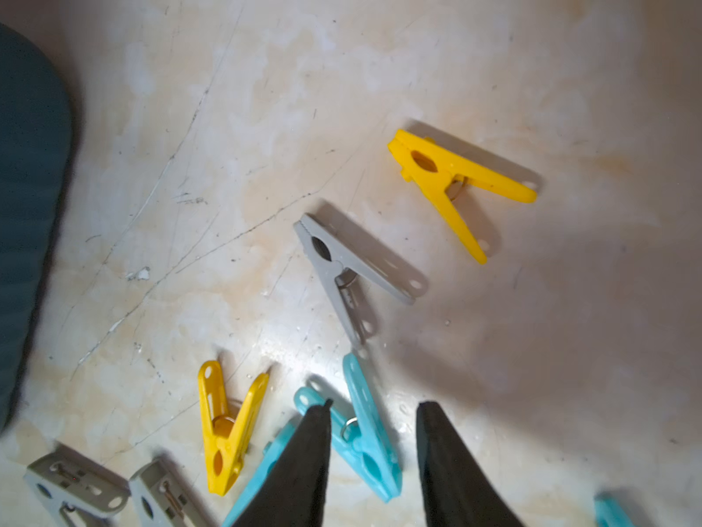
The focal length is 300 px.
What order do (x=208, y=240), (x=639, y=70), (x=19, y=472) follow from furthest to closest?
(x=19, y=472)
(x=208, y=240)
(x=639, y=70)

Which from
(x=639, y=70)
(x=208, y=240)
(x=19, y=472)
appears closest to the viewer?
(x=639, y=70)

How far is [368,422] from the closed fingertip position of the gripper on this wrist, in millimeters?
30

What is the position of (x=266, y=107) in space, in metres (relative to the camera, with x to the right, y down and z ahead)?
(-0.037, -0.065, 0.134)

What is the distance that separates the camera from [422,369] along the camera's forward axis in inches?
4.88

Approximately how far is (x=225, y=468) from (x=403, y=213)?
0.132 metres

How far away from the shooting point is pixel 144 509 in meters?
0.152

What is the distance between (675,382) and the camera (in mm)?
101

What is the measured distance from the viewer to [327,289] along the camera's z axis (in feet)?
0.401

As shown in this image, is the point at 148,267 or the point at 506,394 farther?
the point at 148,267

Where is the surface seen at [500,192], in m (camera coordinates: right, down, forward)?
(0.056, -0.025, 0.107)

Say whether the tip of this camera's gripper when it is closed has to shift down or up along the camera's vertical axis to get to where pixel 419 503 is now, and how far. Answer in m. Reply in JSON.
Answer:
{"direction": "down", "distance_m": 0.047}

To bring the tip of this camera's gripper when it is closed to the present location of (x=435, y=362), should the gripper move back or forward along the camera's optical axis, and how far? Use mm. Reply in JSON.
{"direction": "forward", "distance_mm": 28}

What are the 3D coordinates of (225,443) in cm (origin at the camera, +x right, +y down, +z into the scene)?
(-5.6, 7.5, 13.6)

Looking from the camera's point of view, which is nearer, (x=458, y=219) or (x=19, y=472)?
(x=458, y=219)

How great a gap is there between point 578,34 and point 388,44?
0.069 metres

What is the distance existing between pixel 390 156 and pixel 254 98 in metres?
0.067

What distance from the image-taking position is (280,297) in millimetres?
138

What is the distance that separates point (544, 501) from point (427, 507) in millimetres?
64

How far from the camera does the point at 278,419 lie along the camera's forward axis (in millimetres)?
143

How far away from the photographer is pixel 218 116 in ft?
0.458

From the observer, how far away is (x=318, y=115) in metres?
0.128

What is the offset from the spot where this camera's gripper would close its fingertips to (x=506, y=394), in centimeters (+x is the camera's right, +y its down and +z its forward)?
(5.2, -0.1, 2.1)

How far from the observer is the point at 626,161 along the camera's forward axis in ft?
0.329

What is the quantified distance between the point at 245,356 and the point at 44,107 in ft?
0.447

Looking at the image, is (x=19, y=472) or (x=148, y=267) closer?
(x=148, y=267)

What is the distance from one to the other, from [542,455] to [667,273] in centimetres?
7.9
